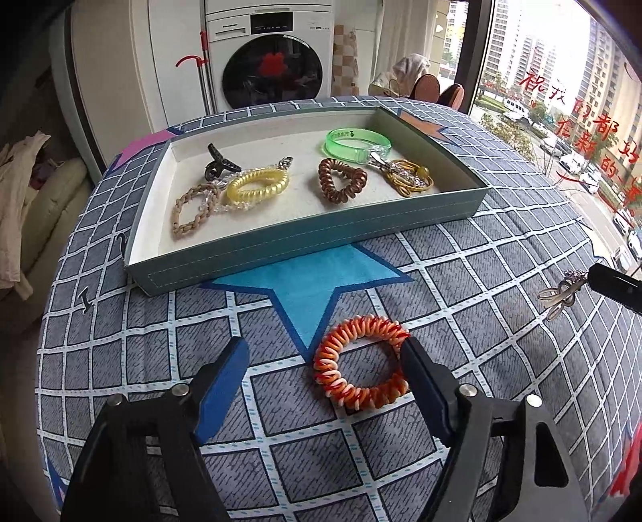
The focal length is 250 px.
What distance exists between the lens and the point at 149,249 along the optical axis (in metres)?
0.153

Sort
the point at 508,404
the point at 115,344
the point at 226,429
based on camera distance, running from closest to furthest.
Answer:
the point at 508,404, the point at 226,429, the point at 115,344

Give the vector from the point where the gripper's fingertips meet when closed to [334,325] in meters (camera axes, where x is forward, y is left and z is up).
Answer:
(0.010, -0.006, 0.006)

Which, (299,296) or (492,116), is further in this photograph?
(492,116)

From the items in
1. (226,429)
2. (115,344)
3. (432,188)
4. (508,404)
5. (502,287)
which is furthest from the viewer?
(432,188)

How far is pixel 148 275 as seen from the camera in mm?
128

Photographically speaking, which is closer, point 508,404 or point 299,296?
point 508,404

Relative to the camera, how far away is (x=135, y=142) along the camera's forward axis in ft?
1.060

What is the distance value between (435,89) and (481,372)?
96.0 cm

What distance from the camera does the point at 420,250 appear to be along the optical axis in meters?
0.176

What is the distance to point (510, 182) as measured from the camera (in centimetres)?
26.4

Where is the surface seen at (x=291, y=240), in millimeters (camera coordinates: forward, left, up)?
(151, 20, 21)

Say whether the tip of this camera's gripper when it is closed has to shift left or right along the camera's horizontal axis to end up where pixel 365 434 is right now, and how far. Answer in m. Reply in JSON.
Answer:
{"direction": "right", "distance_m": 0.021}

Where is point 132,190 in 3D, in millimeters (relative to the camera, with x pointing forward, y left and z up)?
(226, 236, 103)

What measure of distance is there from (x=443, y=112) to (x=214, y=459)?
2.160ft

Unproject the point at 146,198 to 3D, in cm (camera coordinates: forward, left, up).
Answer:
(16.3, 15.0, 6.4)

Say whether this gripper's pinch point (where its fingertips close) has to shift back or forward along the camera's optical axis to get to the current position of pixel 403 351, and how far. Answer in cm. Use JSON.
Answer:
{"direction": "back", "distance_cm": 2.3}

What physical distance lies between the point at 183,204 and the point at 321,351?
182 millimetres

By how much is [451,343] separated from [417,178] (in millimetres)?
162

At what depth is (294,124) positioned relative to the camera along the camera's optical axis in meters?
0.275

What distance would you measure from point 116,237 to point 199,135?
0.155 meters

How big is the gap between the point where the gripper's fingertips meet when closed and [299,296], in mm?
33

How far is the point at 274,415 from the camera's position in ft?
0.358

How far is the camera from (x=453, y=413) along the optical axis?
2.48 inches

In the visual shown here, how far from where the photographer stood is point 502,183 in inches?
10.02

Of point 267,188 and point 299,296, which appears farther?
point 267,188

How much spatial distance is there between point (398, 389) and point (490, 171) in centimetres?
33.0
